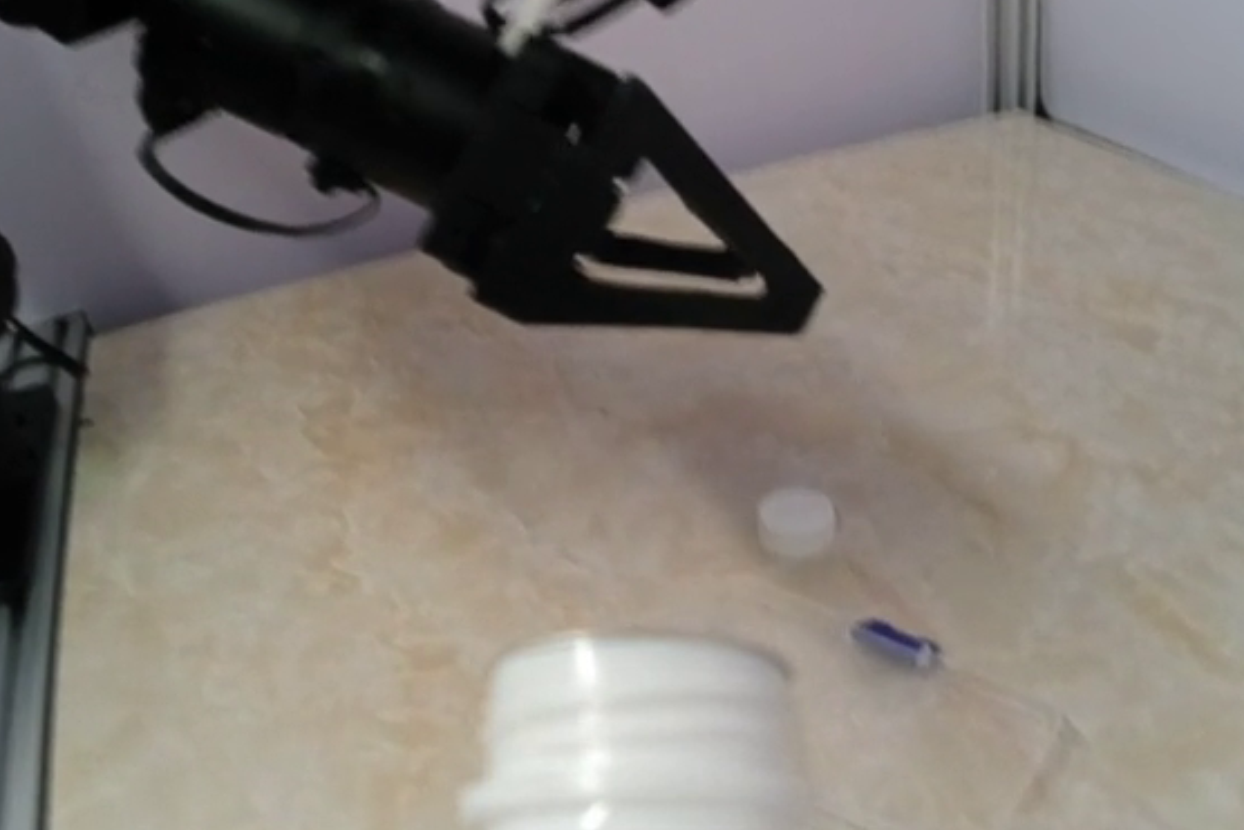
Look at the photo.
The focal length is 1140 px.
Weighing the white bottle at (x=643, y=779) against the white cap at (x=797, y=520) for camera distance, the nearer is the white bottle.
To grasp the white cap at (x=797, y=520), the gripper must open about 29 mm.
